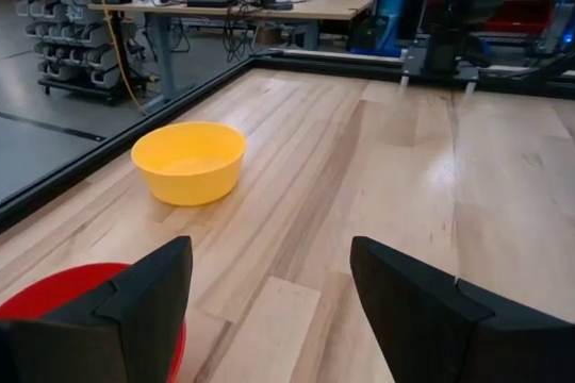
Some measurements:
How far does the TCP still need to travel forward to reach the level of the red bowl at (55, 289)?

9.0cm

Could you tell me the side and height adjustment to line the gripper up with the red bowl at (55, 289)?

13.1cm left; 7.8cm down

